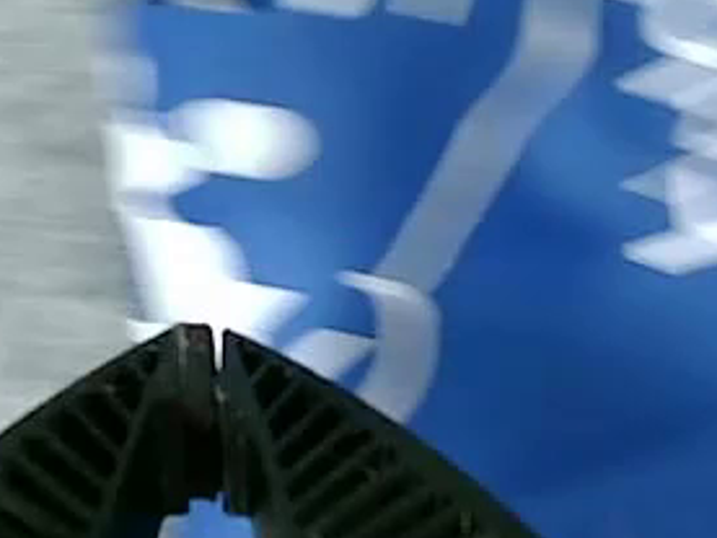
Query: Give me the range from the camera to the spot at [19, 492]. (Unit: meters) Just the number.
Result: 0.101
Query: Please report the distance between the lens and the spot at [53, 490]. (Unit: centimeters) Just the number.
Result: 9.9
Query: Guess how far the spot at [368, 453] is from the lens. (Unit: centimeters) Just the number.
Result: 10.5
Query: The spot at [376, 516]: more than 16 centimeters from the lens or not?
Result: No
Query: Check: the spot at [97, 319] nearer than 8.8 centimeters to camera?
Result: No
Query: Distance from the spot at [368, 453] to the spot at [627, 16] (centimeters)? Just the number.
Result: 10.7
